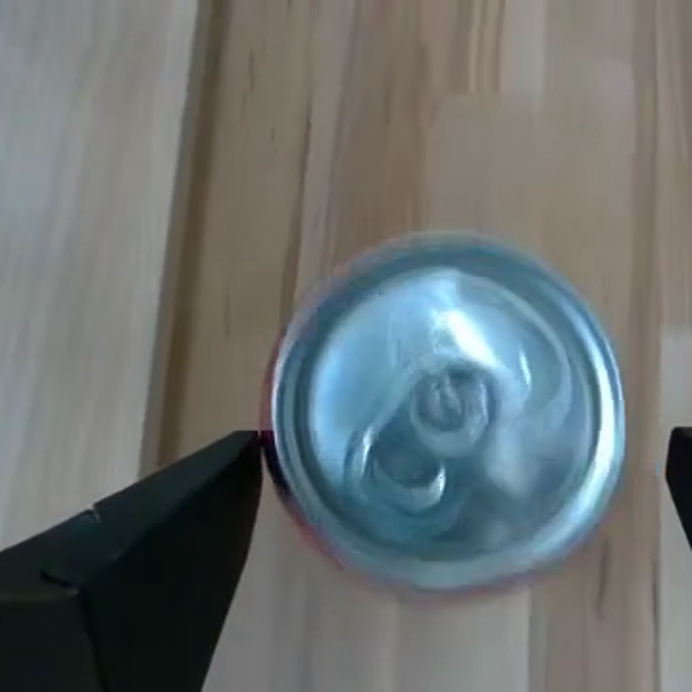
1. what in-plane offset gets the end effector aligned with the silver can in the wrist cam view
[m] Round it.
left: 0.00 / up: 0.01
